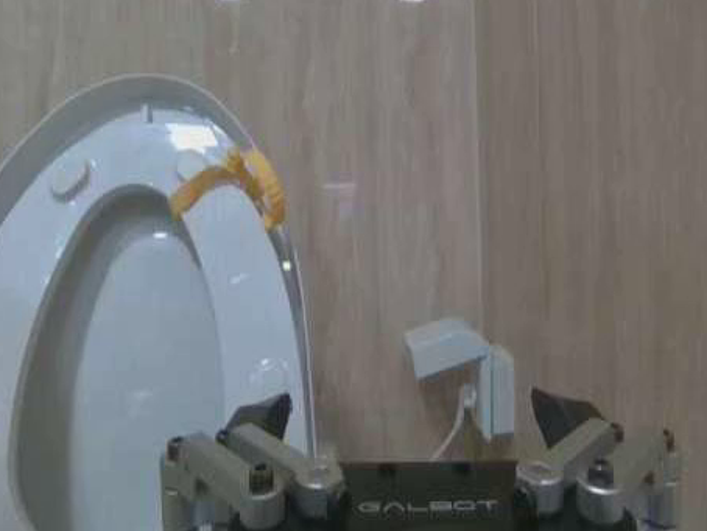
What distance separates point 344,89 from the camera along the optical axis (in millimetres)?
849

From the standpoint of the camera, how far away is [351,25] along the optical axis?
33.22 inches

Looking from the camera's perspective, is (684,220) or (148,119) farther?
(148,119)

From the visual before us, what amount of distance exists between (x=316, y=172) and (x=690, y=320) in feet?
1.96

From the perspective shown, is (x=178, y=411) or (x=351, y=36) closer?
(x=178, y=411)

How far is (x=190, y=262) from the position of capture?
0.59m

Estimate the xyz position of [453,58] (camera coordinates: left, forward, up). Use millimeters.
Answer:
(-174, 856, 269)

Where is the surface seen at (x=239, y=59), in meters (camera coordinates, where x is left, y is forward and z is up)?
(0.186, 0.836, 0.253)

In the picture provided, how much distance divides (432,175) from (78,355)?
1.830 ft

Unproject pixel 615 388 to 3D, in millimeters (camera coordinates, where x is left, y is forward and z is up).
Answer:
(-263, 485, -92)

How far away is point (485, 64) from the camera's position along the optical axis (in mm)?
813

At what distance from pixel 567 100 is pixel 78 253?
55.6 cm

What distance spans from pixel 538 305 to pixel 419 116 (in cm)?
33.5

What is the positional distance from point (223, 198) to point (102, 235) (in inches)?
5.48

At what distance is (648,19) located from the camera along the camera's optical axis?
1.371 feet

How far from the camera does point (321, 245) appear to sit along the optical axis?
86.0cm

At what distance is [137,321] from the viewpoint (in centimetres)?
58.4

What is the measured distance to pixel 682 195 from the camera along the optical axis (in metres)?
0.38

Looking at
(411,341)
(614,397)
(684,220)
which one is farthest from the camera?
(411,341)

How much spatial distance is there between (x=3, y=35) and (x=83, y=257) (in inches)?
17.33

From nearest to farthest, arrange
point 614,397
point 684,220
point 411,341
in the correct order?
point 684,220 < point 614,397 < point 411,341

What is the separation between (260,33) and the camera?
83.6 cm

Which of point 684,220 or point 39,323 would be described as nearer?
point 684,220
